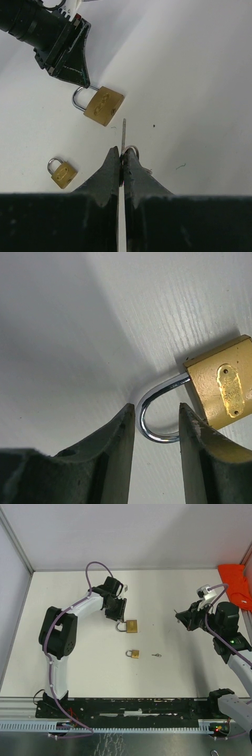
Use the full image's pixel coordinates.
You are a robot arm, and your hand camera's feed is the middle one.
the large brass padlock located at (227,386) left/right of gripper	Right.
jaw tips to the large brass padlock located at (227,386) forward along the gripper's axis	1.9 centimeters.
